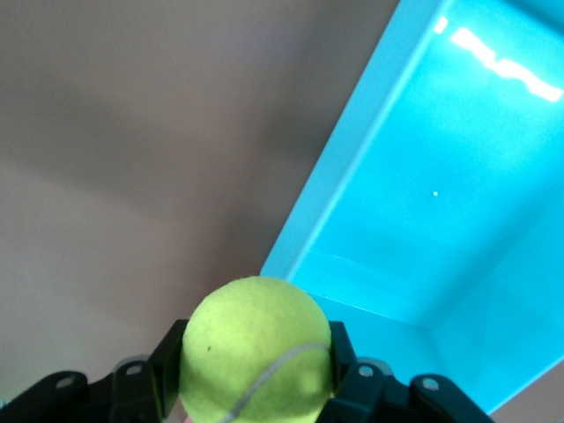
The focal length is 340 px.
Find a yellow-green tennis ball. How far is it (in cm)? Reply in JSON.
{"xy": [256, 359], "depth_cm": 11.1}
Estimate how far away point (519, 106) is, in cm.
26.9
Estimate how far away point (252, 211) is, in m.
0.311
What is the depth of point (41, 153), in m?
0.276
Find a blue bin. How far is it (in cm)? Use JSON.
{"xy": [421, 233], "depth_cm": 32.9}
